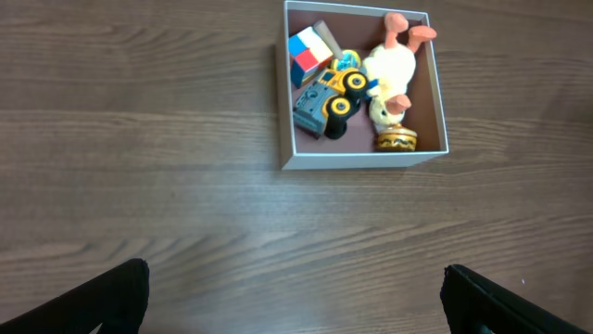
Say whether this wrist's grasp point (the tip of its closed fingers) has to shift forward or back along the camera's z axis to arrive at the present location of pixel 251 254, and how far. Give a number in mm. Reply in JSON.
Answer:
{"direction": "forward", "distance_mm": 286}

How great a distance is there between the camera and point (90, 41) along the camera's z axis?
0.390 metres

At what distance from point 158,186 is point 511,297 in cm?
37.7

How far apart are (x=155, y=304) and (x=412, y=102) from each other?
427mm

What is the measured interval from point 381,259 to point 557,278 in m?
0.296

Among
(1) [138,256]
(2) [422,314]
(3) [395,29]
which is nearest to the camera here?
(1) [138,256]

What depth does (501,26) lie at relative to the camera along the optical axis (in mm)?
537

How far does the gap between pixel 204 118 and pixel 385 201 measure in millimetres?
277

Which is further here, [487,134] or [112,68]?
[487,134]

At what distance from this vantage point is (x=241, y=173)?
15.65 inches

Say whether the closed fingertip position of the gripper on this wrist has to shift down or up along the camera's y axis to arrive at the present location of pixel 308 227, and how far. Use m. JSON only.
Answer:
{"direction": "down", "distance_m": 0.046}

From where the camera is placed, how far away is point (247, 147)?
1.332ft

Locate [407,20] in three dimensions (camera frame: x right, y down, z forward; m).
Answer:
(0.146, -0.195, 0.397)

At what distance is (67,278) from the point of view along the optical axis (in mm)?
337

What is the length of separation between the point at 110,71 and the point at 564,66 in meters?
0.755

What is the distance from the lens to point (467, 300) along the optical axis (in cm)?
8.1

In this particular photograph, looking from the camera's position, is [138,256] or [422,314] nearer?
[138,256]

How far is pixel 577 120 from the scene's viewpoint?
0.531 metres

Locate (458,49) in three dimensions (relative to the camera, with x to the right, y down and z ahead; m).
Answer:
(0.274, -0.201, 0.508)

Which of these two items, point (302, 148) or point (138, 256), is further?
point (302, 148)

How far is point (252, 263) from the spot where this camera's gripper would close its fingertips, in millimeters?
302

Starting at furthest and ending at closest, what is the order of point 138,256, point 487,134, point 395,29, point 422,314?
point 487,134 → point 422,314 → point 395,29 → point 138,256

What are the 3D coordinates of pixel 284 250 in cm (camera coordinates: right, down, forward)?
(-1.6, 10.6, 39.0)

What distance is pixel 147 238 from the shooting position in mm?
361

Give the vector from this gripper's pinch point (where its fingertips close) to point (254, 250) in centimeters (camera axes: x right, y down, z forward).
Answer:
(-5.3, 7.1, 28.7)

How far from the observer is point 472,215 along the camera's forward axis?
0.454m

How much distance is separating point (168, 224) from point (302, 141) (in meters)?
0.204
